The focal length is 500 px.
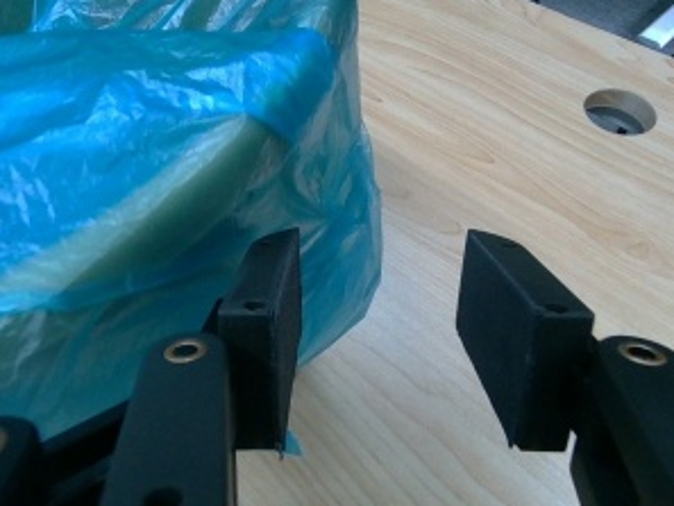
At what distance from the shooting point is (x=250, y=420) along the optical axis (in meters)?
0.076

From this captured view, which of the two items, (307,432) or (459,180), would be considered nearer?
(307,432)

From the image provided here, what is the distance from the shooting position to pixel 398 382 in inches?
10.20

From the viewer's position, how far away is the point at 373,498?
0.753ft

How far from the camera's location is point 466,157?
34.3 centimetres

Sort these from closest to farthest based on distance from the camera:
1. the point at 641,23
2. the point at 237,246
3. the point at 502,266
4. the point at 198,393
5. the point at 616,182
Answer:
1. the point at 198,393
2. the point at 502,266
3. the point at 237,246
4. the point at 616,182
5. the point at 641,23

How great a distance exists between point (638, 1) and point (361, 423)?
1.727m

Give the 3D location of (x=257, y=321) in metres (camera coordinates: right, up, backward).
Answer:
(-0.011, -0.010, -0.070)

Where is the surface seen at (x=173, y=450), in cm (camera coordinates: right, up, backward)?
(-1.7, -2.1, -5.2)

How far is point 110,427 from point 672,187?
36.3 cm

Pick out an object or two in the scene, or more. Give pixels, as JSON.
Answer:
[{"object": "bag", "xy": [80, 148]}]

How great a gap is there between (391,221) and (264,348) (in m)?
0.251

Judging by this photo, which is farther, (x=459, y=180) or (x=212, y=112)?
(x=459, y=180)

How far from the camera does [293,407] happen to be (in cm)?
25.4

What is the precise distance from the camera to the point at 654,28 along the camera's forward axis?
134.2 cm

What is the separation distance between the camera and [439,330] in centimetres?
27.4

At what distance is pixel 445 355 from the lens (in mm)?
266

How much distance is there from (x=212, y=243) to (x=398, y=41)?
0.373 m
